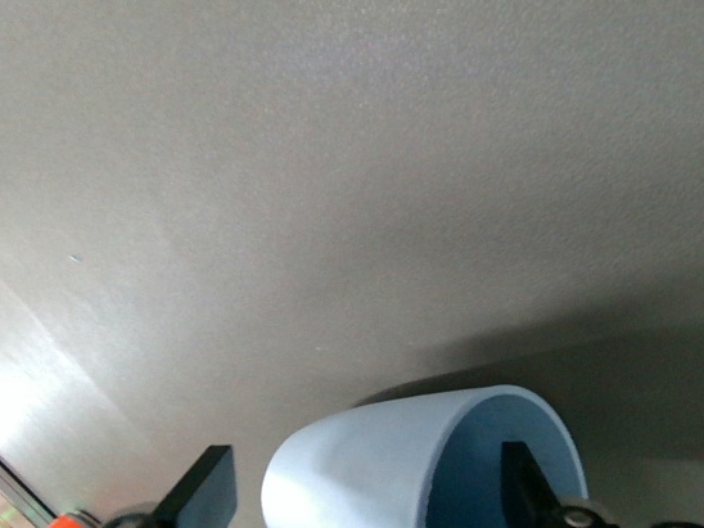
[request] Can you tell me the distance from the gripper's fingers to the cup at (373, 492) in inches? Answer in JSON.
[reply] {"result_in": 1.2}
